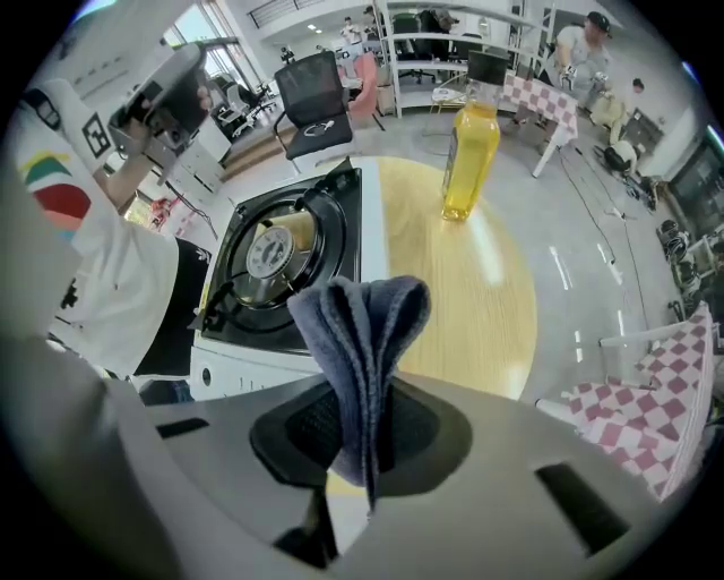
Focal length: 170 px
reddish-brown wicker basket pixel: not in the image
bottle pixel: (x=468, y=153)
